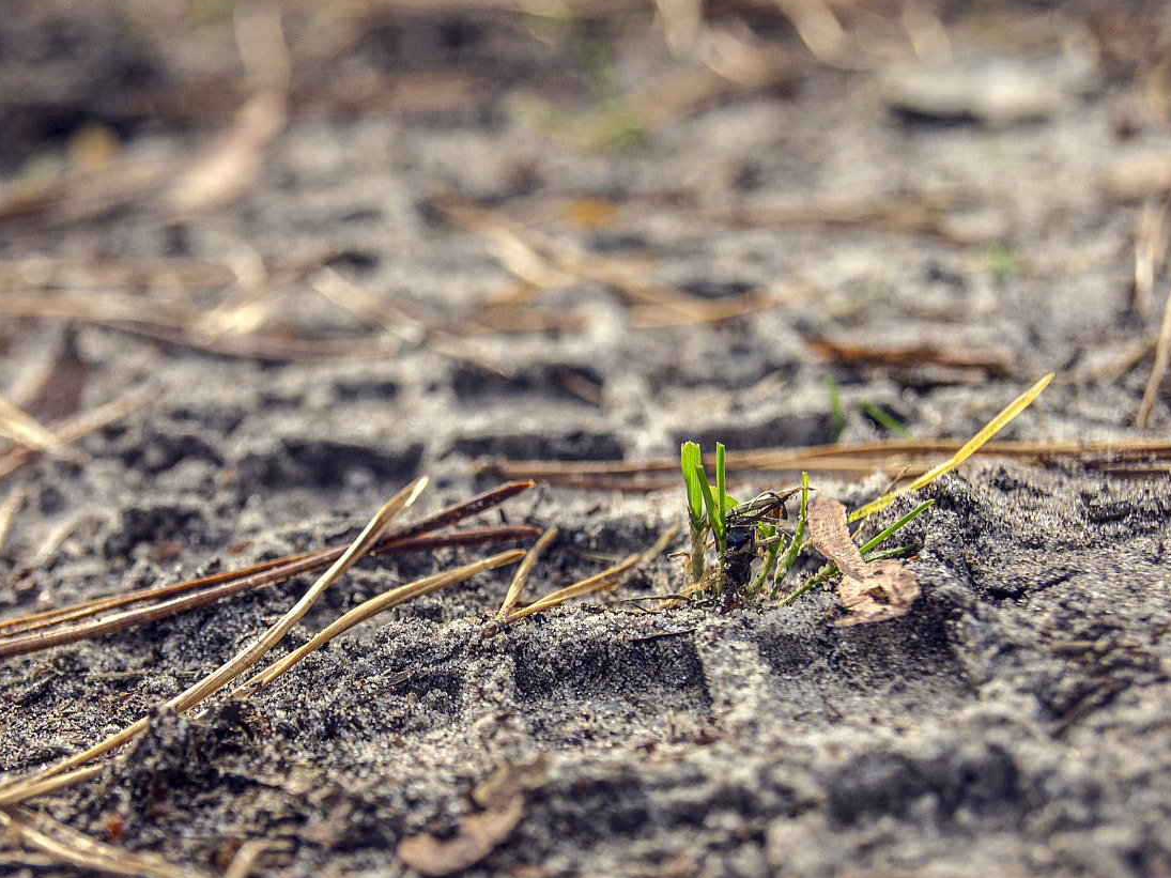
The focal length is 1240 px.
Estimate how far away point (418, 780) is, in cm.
9.1
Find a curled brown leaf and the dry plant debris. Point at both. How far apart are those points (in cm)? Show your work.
Curled brown leaf: pixel (859, 572), depth ≈ 9.7 cm
Dry plant debris: pixel (474, 827), depth ≈ 8.7 cm
Difference across the image ≈ 3.6 cm
Depth difference = 9.7 - 8.7 = 1.0 cm
Total distance = √(difference across the image² + depth difference²) = √(3.6² + 1.0²) = 3.7 cm
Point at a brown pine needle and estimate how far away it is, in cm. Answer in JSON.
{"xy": [77, 627], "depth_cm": 10.7}
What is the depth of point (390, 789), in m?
0.091
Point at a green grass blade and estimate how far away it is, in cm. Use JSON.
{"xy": [961, 450], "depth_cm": 10.9}
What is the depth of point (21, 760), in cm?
9.7
